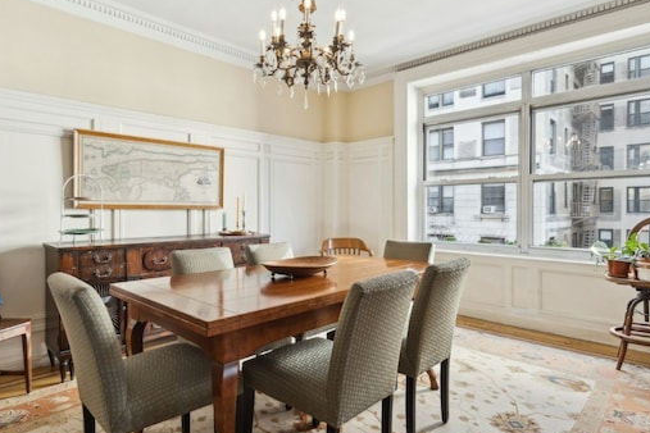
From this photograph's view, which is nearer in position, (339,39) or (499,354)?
(339,39)

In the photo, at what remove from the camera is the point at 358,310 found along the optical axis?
1547 mm

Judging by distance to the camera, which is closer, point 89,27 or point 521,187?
point 89,27

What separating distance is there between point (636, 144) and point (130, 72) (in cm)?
464

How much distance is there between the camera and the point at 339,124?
17.9 feet

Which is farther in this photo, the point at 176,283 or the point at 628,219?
the point at 628,219

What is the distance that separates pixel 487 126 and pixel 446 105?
1.86ft

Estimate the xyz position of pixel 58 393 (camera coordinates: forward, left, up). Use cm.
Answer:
(253, 177, -118)

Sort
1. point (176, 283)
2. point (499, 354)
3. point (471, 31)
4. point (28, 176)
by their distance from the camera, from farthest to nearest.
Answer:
1. point (471, 31)
2. point (499, 354)
3. point (28, 176)
4. point (176, 283)

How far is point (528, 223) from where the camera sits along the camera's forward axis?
4.34 meters

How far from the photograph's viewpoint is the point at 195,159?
398 centimetres

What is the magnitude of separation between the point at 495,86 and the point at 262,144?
8.90 feet

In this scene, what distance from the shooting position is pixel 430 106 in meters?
5.09

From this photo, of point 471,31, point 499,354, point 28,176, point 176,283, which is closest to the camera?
point 176,283

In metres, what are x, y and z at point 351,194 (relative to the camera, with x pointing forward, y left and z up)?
(5.47, -0.35, 0.31)

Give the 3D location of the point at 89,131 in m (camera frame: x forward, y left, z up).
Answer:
(3.19, 1.98, 0.71)

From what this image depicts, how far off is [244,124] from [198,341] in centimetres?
334

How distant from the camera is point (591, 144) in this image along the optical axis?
4.01 metres

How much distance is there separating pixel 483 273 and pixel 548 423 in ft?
7.17

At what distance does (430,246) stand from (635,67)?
100 inches

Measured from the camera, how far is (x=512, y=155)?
4487 millimetres

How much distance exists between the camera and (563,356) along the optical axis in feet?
11.3

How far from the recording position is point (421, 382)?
290 cm
